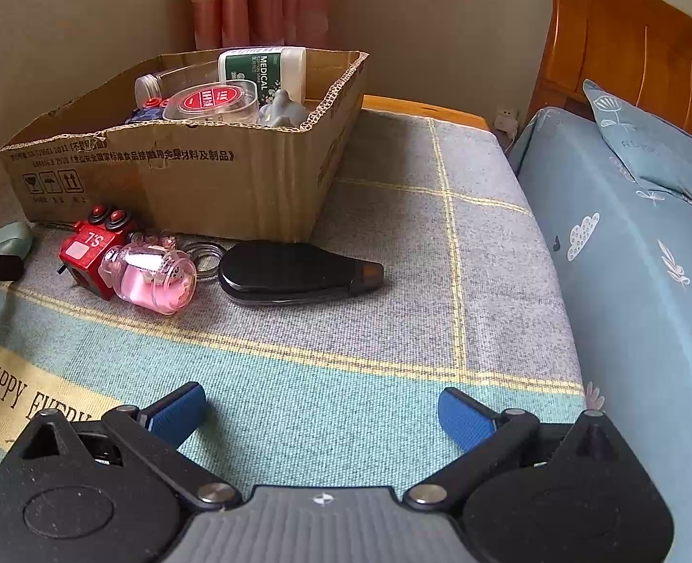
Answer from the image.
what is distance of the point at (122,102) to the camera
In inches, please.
Approximately 12.0 in.

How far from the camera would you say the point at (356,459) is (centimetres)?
Approximately 13.5 cm.

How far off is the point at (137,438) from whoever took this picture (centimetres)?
Approximately 6.7 cm.

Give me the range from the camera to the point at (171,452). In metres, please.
Approximately 0.064 m.

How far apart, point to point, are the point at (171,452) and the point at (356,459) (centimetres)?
Approximately 9.0 cm.

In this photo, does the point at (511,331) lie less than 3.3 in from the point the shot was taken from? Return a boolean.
False

